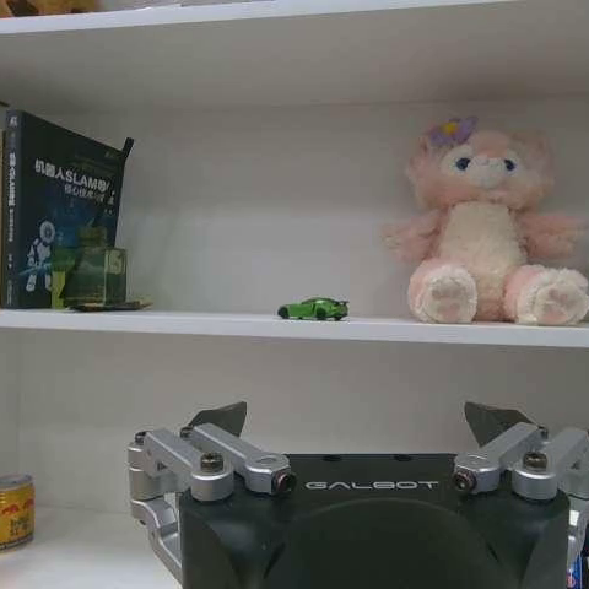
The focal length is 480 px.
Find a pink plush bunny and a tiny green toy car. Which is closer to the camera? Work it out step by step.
Pink plush bunny: pixel (482, 226), depth ~ 58.2 cm
Tiny green toy car: pixel (312, 309), depth ~ 52.0 cm
Comparison: 52.0 < 58.2
Answer: tiny green toy car
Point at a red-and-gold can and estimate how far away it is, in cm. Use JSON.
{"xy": [6, 512], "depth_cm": 67.0}
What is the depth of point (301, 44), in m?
0.563
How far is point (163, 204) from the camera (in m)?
0.783
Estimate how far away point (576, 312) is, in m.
0.496
